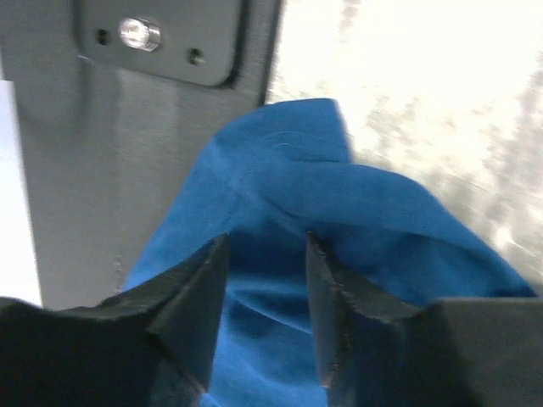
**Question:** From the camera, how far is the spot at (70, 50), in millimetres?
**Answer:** 143

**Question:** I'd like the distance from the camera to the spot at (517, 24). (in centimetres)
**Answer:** 10.7

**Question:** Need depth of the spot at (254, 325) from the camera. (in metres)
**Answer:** 0.161

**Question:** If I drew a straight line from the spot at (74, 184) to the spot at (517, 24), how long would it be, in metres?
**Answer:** 0.197

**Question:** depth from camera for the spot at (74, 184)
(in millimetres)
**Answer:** 168

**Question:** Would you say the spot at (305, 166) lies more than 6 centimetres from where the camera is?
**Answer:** Yes.

